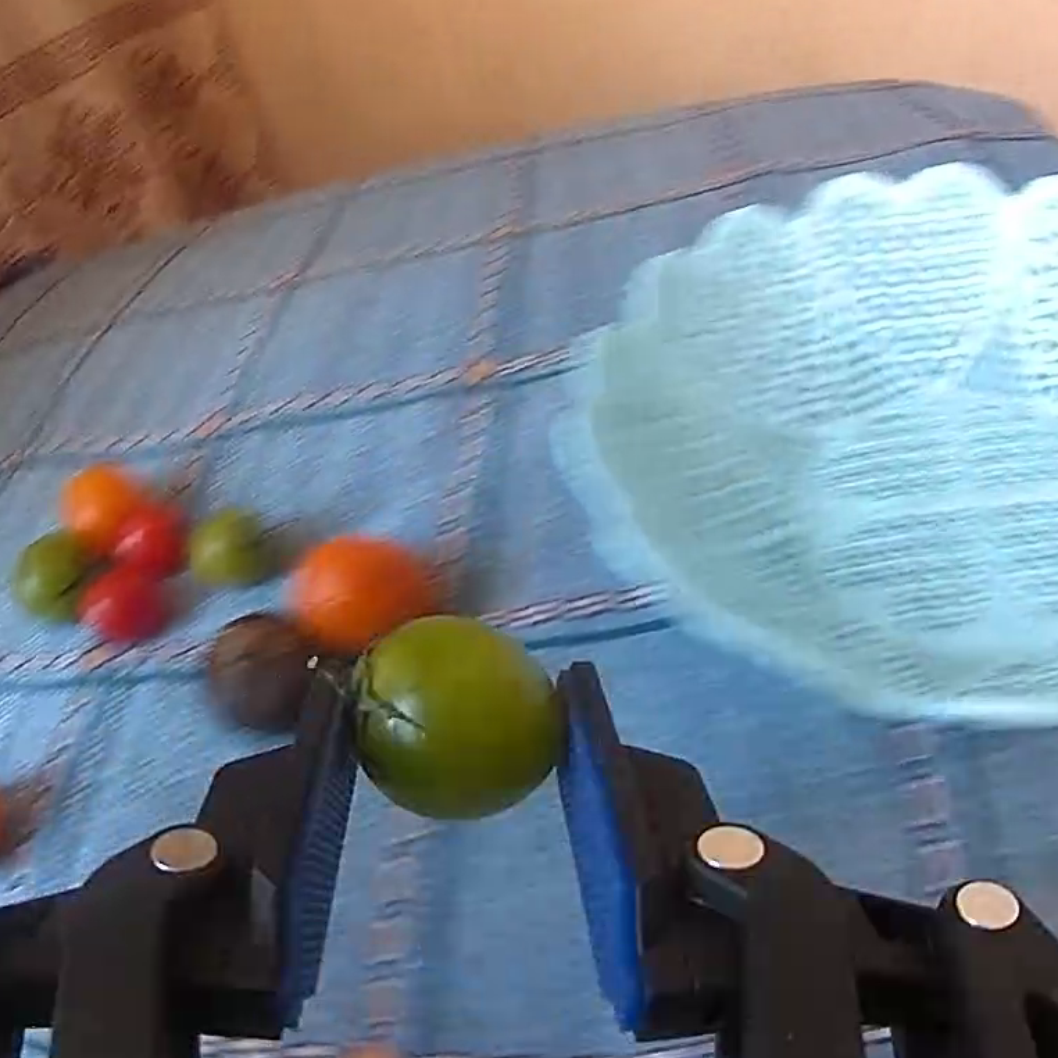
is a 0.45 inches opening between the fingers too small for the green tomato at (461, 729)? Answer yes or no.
yes
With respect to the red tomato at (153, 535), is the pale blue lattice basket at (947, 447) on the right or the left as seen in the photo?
right
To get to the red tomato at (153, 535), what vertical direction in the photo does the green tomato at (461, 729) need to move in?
up
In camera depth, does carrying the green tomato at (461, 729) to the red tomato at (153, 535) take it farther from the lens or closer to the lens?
farther
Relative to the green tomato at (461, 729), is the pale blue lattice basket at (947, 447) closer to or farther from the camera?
farther
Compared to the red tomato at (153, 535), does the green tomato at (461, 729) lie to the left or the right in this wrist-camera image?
right
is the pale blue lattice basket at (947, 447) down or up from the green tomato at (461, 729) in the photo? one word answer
up
